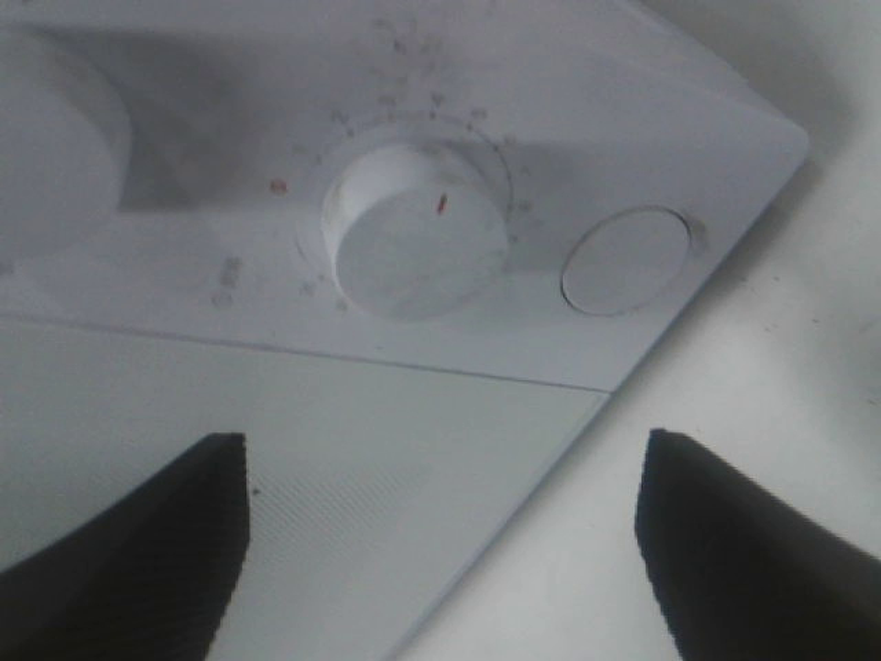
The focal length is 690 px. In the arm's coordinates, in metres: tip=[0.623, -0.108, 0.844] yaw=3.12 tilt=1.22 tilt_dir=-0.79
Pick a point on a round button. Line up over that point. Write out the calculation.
Round button: at (628, 259)
Spot straight below the gripper: (823, 503)
Offset right in the picture ≈ -0.010 m
Offset up in the picture ≈ 0.059 m
Picture right, in the arm's axes = (cos(yaw), sin(yaw)) = (cos(3.12), sin(3.12)) = (-1.000, 0.022)
Picture up, in the arm's axes = (-sin(yaw), cos(yaw)) = (-0.022, -1.000)
Move = offset right * picture right + offset up * picture up = -0.010 * (-1.000, 0.022) + 0.059 * (-0.022, -1.000) = (0.009, -0.059) m
New position = tip + move = (0.623, -0.108) + (0.009, -0.059) = (0.632, -0.167) m
Length of the move = sqrt(0.009^2 + (-0.059)^2) = 0.060 m
Already lined up (within 0.02 m)? 0.060 >= 0.02, so no
